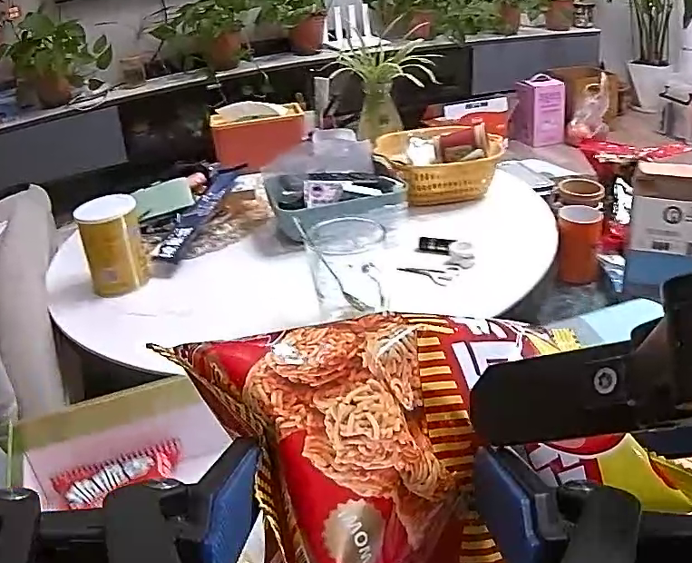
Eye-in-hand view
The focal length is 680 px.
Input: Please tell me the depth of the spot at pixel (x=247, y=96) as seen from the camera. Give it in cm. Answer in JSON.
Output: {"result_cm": 229.4}
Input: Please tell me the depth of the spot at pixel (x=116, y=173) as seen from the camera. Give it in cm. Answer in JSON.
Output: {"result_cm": 224.0}
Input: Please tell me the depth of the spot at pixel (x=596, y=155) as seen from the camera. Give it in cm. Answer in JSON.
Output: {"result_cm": 106.2}
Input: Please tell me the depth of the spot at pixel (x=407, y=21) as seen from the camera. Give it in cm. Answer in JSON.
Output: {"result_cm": 247.7}
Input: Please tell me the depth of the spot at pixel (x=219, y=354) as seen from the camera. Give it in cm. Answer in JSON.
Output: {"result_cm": 15.0}
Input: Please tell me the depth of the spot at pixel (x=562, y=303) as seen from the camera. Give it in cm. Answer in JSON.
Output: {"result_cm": 91.3}
